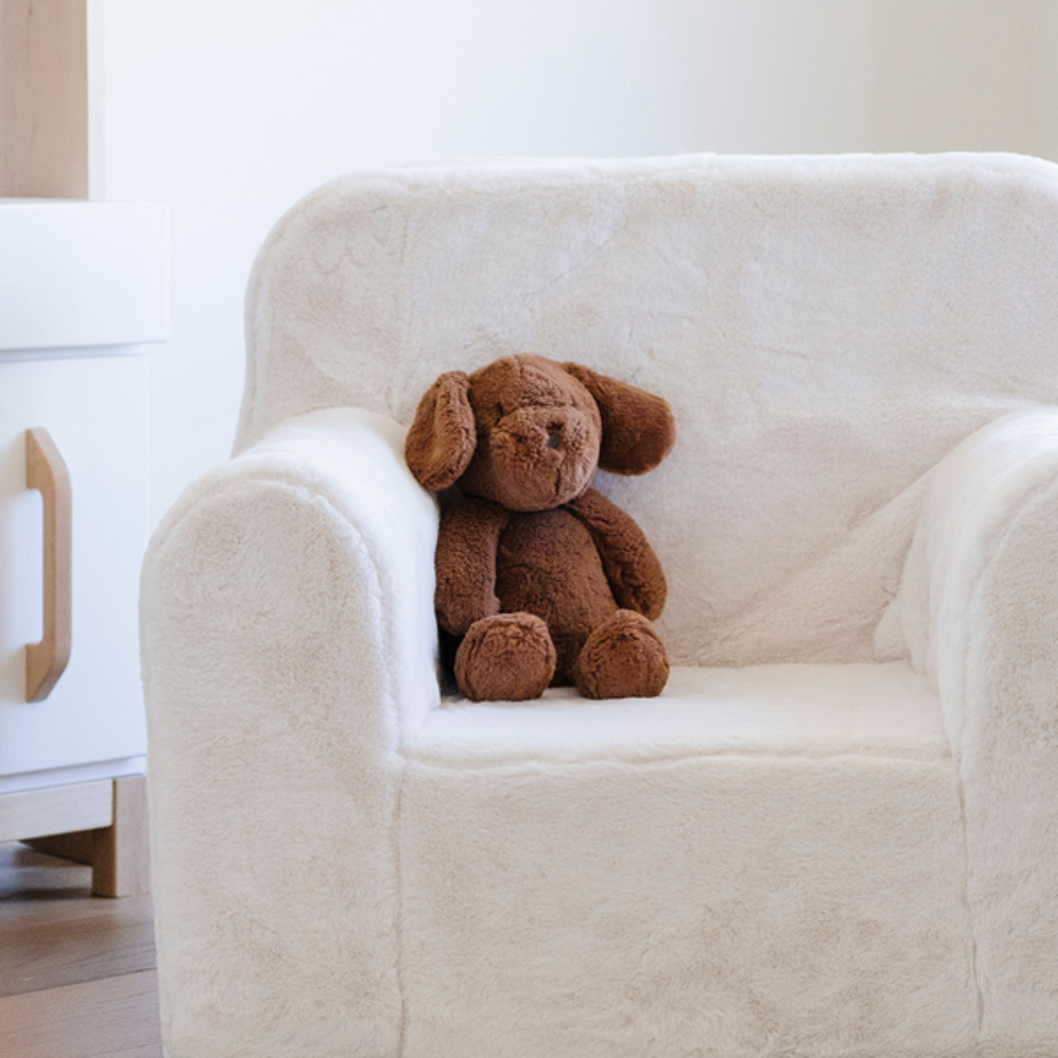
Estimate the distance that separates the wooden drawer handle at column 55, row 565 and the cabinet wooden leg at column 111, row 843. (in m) 0.196 m.
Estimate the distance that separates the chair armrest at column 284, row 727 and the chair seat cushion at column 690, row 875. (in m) 0.213 m.
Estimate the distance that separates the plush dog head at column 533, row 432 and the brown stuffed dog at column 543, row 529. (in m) 0.075 m.
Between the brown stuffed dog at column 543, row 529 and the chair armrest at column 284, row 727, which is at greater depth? The brown stuffed dog.
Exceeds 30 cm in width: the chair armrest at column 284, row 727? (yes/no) No.
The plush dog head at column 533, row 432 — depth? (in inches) 48.4 in.
